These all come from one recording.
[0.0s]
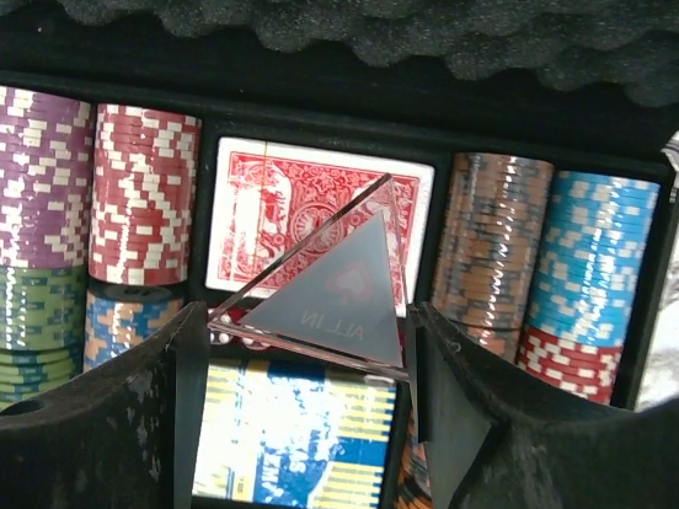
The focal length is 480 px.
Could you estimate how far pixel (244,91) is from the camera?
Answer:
approximately 185mm
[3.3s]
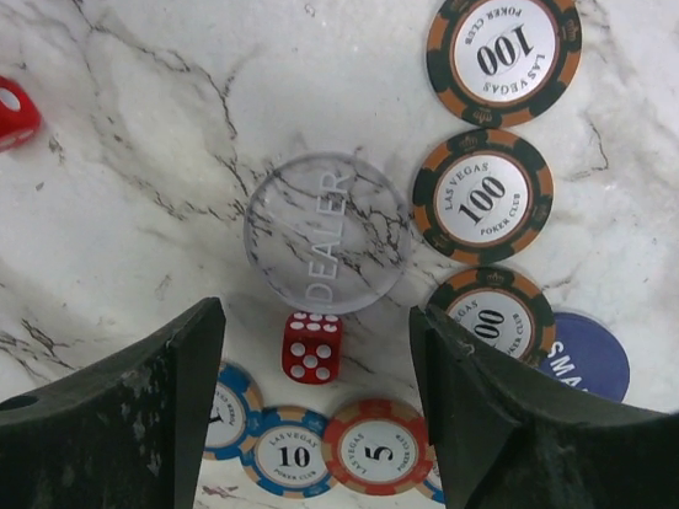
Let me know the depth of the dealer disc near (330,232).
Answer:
approximately 148mm
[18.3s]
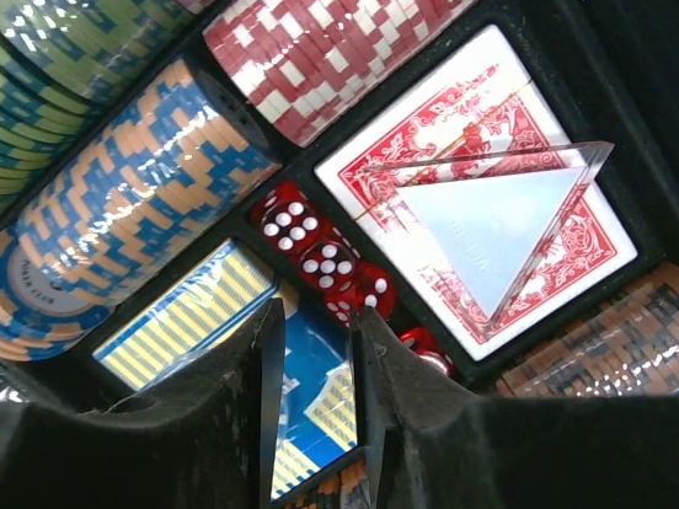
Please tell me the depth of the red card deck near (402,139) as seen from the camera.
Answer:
approximately 141mm
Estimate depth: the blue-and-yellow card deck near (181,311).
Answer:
approximately 157mm
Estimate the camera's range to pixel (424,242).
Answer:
approximately 149mm
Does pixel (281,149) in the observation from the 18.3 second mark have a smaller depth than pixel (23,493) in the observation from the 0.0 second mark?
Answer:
no
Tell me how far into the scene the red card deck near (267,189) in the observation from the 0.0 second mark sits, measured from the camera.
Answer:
approximately 203mm
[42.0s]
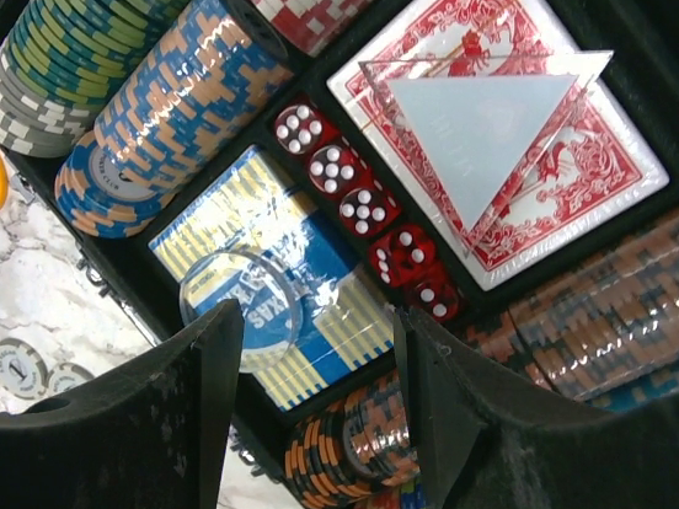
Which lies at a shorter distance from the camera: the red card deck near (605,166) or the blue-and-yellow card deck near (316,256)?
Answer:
the red card deck
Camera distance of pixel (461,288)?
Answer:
approximately 172mm
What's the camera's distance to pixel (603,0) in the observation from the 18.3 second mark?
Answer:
approximately 118mm
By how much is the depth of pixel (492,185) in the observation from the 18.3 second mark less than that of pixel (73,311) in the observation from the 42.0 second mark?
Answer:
119mm
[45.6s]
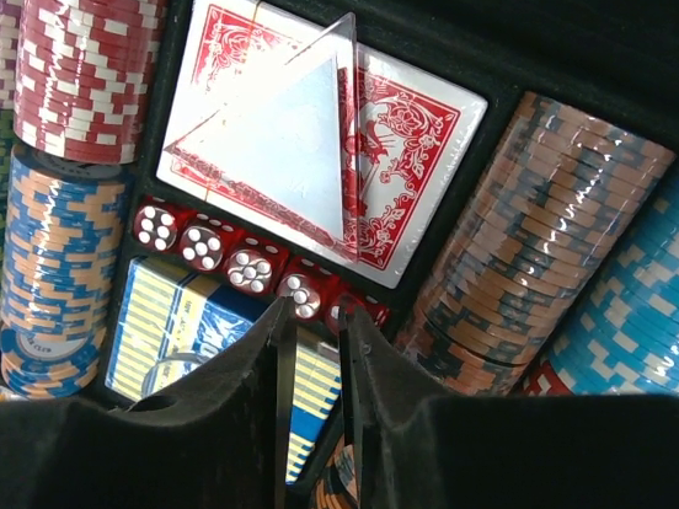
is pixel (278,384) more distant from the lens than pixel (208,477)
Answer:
yes
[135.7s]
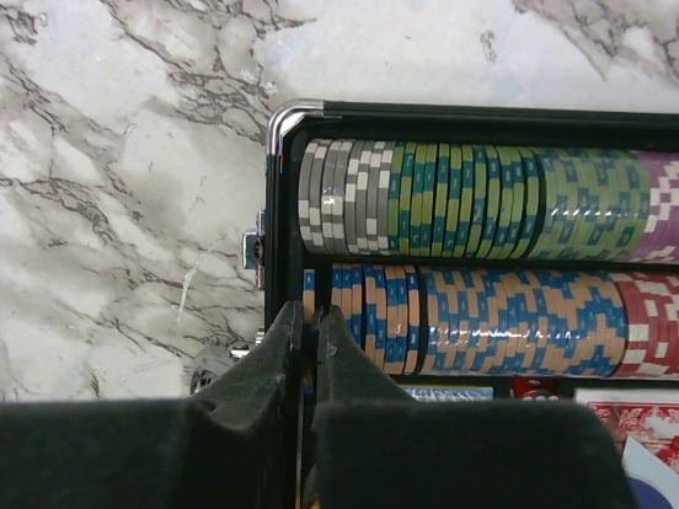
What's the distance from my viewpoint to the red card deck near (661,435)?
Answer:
approximately 188mm
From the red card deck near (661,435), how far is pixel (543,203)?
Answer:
approximately 113mm
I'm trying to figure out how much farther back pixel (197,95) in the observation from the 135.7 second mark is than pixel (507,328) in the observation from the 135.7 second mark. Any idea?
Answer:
approximately 32mm
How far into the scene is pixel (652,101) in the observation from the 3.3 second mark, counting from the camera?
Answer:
approximately 130mm
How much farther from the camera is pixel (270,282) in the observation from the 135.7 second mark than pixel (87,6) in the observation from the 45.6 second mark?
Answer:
37mm
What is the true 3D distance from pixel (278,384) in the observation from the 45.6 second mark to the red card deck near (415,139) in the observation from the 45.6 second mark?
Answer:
approximately 78mm
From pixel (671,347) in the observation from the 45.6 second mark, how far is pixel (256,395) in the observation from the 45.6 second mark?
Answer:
approximately 104mm
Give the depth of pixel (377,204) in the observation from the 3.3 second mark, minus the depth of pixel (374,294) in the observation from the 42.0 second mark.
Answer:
-35mm
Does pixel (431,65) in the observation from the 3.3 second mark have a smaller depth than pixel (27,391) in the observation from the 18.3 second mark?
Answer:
yes
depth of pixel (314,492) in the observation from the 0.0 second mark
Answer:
approximately 221mm
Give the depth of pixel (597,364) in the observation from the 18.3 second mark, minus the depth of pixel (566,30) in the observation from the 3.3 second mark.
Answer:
31mm
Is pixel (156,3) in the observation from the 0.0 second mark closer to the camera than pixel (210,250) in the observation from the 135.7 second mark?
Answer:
yes
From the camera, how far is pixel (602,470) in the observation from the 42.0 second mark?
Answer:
approximately 38mm
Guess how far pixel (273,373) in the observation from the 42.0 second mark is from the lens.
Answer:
approximately 199mm
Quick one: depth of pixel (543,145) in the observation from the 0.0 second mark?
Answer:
approximately 186mm
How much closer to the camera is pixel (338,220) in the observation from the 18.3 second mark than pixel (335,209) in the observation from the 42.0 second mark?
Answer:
26mm
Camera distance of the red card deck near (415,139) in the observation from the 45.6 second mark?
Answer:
approximately 140mm
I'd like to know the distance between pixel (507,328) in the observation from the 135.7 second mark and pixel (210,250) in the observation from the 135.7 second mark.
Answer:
approximately 120mm
